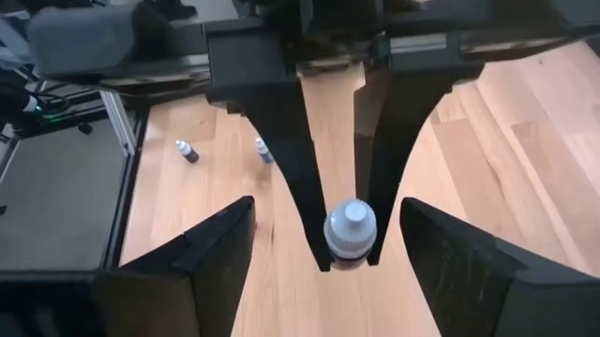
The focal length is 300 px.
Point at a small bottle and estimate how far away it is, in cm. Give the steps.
Location: (184, 148)
Endpoints: (178, 140), (196, 161)
Size in pixels = √((196 - 178)² + (161 - 140)²) = 28 px
True size ≈ 4.4 cm
Depth = focal length × true size / size in pixels = 300 × 4.4 / 28 = 47.1 cm
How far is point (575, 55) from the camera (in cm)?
42.8
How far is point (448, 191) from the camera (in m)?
0.38
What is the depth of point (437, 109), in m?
0.44
